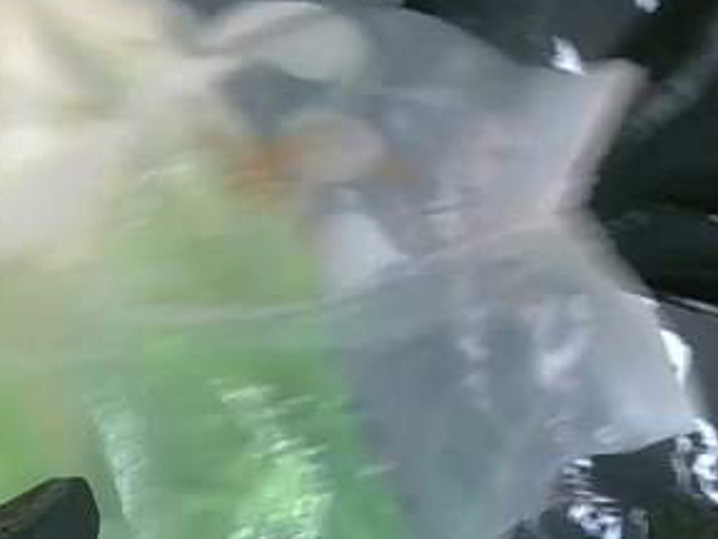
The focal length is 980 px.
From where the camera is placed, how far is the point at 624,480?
36.7 cm

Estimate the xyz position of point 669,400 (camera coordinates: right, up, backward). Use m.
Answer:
(0.120, -0.051, -0.370)

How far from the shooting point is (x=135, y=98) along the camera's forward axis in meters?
0.220

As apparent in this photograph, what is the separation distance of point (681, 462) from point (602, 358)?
0.061 metres

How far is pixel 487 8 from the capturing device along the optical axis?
325mm

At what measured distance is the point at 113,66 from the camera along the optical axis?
0.218 meters

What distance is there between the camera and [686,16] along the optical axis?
21.7 centimetres

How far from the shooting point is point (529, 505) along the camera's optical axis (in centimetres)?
35.4

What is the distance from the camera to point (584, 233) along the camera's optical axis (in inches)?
8.46

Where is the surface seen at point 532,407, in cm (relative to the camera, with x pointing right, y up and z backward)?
(6.3, -5.0, -34.7)

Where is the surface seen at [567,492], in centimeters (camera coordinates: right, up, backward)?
(7.9, -8.4, -35.8)

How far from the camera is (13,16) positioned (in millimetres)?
204

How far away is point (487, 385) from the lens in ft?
1.103
